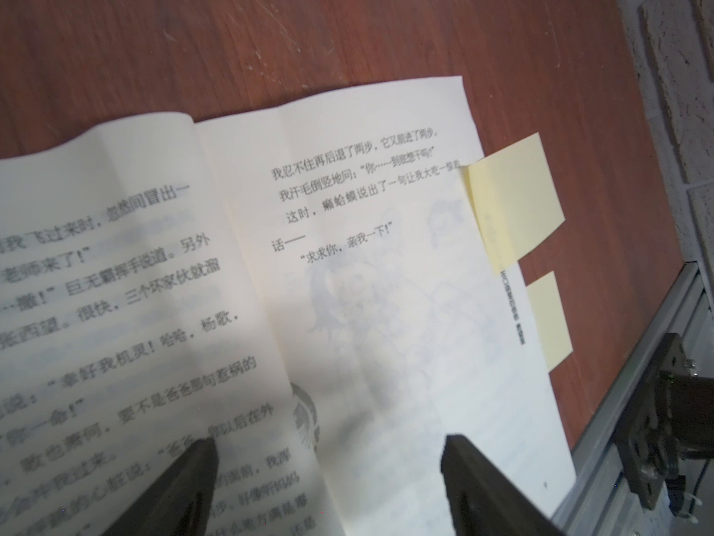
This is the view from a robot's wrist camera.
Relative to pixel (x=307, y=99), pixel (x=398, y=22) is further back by 4.7 cm.
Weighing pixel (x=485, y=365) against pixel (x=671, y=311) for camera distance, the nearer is pixel (x=485, y=365).
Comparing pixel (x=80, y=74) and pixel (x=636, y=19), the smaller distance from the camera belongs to pixel (x=80, y=74).
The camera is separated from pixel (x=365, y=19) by 16.7 cm.
